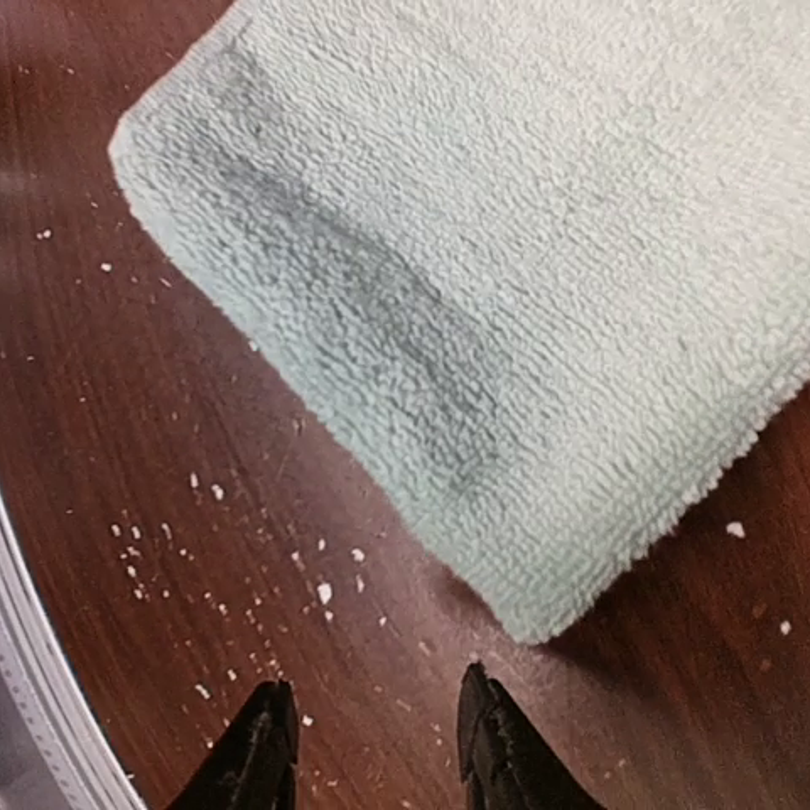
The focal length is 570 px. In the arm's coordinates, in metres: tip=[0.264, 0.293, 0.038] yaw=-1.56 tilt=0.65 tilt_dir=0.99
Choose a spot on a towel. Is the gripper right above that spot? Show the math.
Towel: at (542, 245)
Going straight down, the gripper lands at: (445, 647)
Gap right in the image: about 0.025 m
Gap up in the image: about 0.079 m
Image right, in the arm's axes = (cos(yaw), sin(yaw)) = (cos(-1.56), sin(-1.56)) = (0.011, -1.000)
Image up, in the arm's axes = (-sin(yaw), cos(yaw)) = (1.000, 0.011)
Move = gap right * image right + gap up * image up = 0.025 * (0.011, -1.000) + 0.079 * (1.000, 0.011) = (0.079, -0.024) m
Goal = tip + move = (0.264, 0.293) + (0.079, -0.024) = (0.343, 0.269) m
Distance to move = sqrt(0.079^2 + (-0.024)^2) = 0.083 m
Lined up (within 0.02 m)? 0.083 >= 0.02, so no
